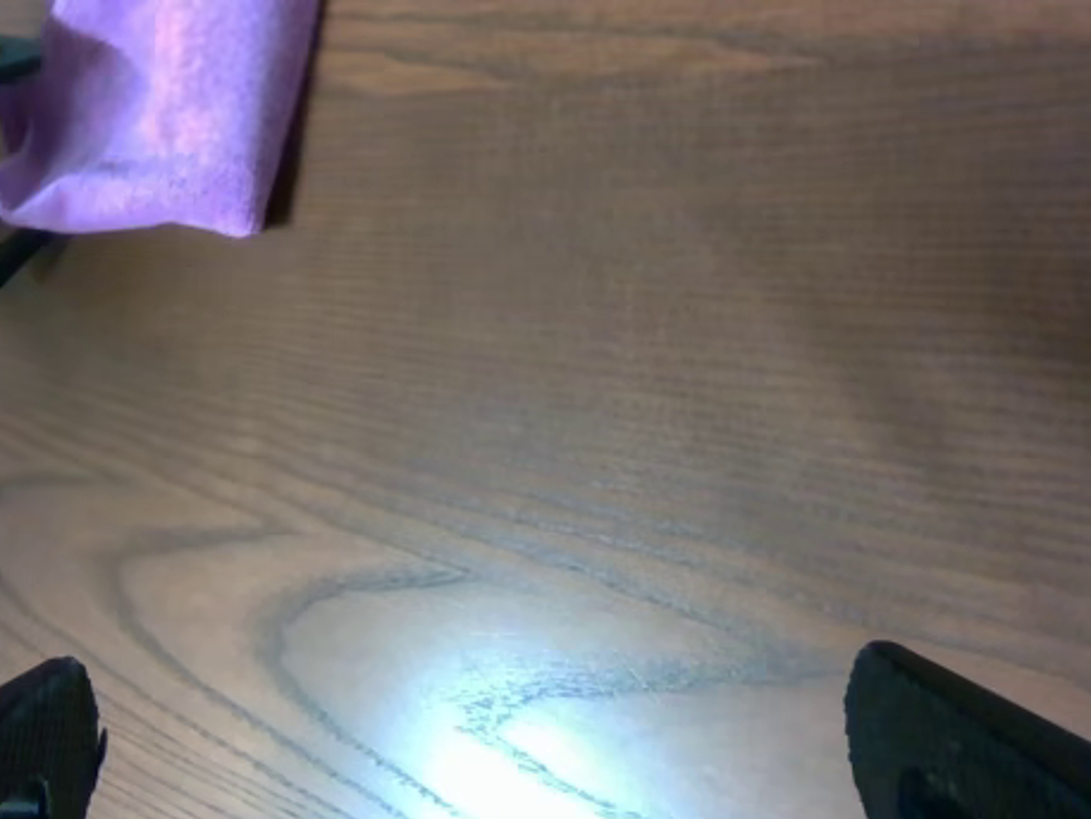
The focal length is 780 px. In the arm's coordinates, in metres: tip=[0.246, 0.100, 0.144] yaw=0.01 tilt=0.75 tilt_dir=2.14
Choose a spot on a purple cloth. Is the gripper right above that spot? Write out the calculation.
Purple cloth: at (144, 122)
Spot straight below the gripper: (687, 630)
Gap right in the picture ≈ -0.219 m
Gap up in the picture ≈ 0.212 m
Picture right, in the arm's axes = (cos(yaw), sin(yaw)) = (cos(0.01), sin(0.01)) = (1.000, 0.010)
Picture up, in the arm's axes = (-sin(yaw), cos(yaw)) = (-0.010, 1.000)
Move = gap right × picture right + gap up × picture up = -0.219 × (1.000, 0.010) + 0.212 × (-0.010, 1.000) = (-0.221, 0.210) m
Target = tip + move = (0.246, 0.100) + (-0.221, 0.210) = (0.025, 0.310) m
Length of the move = √((-0.221)² + 0.210²) = 0.305 m
Lined up (within 0.02 m)? 0.305 ≥ 0.02, so no
